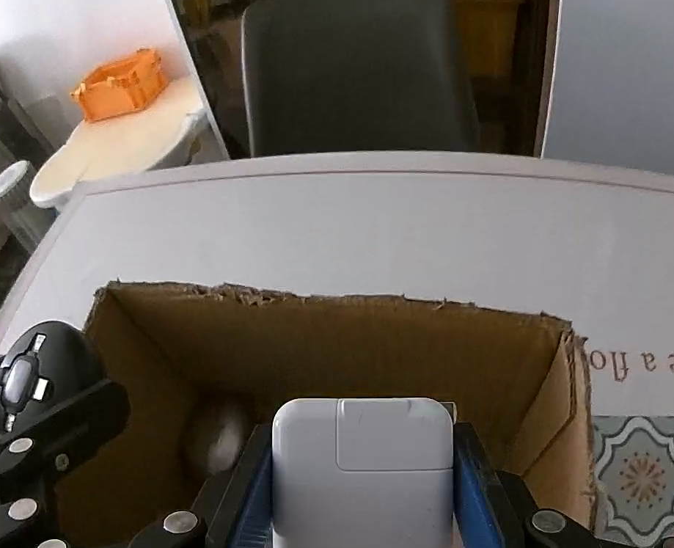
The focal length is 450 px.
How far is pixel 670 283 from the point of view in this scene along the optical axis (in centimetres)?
33.1

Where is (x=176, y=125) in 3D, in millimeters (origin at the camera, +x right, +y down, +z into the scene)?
(-456, -429, 1182)

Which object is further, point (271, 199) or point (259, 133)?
point (259, 133)

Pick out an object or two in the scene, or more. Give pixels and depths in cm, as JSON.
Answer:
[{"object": "white table", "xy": [502, 228], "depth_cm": 40.2}]

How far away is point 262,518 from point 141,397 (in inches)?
7.54

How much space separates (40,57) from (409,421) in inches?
78.82

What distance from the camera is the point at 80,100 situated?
1286 millimetres

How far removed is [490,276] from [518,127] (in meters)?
0.881

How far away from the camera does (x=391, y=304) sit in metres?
0.184

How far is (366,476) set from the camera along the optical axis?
9.3cm

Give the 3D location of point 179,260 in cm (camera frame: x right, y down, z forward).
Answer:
(-16.4, -1.7, 45.1)

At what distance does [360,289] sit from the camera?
1.260ft

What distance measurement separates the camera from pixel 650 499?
226 mm

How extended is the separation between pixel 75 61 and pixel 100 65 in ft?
0.438

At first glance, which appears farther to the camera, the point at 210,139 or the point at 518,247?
the point at 210,139

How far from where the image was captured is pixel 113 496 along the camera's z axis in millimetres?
215

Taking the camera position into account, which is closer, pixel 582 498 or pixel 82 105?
pixel 582 498

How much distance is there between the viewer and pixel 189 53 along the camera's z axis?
1.003m
